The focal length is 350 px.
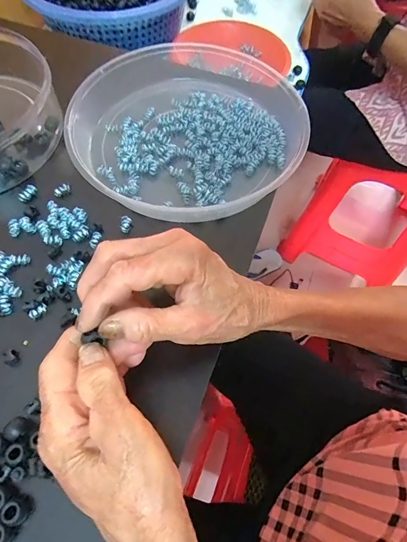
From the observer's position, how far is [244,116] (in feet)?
1.283

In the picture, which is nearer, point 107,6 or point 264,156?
point 264,156

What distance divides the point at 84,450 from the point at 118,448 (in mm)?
20

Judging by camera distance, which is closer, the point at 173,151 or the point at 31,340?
the point at 31,340

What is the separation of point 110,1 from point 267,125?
340 millimetres

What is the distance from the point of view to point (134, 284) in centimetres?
20.8

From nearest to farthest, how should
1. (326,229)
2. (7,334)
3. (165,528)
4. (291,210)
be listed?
(165,528), (7,334), (326,229), (291,210)

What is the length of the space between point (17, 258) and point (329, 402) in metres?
0.485

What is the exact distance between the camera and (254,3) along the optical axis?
2.317 ft

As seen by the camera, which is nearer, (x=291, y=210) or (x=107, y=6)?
(x=107, y=6)

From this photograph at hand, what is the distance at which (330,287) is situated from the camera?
1130 mm

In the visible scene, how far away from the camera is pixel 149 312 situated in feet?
0.705

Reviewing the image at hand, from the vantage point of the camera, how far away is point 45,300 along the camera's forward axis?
0.289 metres

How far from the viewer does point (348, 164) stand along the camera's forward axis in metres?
0.805

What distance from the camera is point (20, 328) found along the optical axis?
286 mm

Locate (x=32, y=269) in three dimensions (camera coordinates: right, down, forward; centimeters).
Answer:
(-14.8, -0.2, 30.6)

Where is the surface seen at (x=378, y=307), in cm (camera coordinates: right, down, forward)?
(14.0, 2.9, 28.3)

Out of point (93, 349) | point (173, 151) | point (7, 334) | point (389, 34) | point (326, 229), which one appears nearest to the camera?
point (93, 349)

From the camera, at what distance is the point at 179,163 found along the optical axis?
1.173ft

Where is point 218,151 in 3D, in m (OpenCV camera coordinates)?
(0.016, -0.124, 0.366)

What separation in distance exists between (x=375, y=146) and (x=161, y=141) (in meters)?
0.496

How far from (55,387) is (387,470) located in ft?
0.803

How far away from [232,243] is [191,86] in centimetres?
21.1
